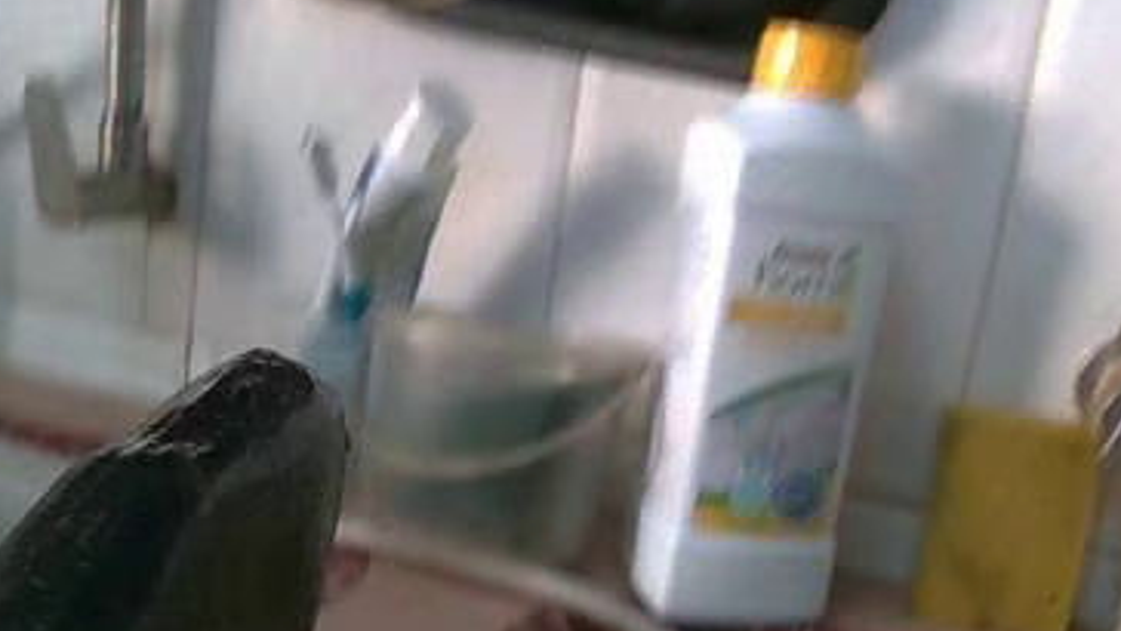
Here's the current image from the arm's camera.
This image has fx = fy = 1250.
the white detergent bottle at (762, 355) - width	74 millimeters
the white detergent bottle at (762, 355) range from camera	446 millimeters
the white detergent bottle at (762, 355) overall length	221 millimeters
